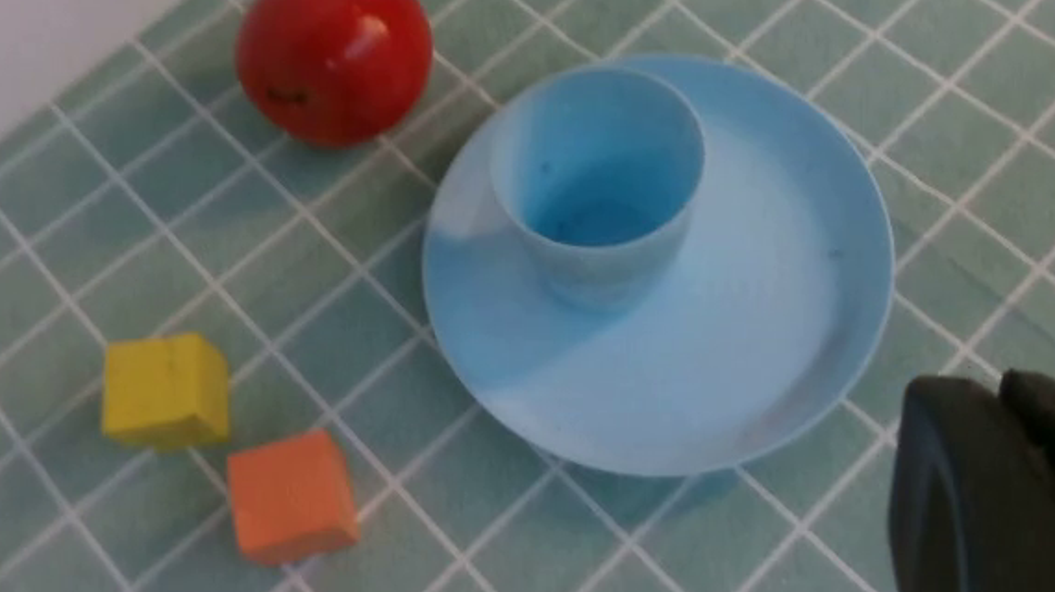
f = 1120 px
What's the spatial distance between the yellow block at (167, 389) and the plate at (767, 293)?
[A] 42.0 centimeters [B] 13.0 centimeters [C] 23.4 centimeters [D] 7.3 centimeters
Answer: [C] 23.4 centimeters
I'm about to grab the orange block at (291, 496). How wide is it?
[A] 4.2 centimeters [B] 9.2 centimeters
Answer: [A] 4.2 centimeters
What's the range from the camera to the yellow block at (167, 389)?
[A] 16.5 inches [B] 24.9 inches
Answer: [A] 16.5 inches
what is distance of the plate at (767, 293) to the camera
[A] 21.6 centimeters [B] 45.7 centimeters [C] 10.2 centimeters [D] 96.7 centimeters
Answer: [B] 45.7 centimeters
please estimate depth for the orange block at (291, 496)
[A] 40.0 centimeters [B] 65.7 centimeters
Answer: [A] 40.0 centimeters
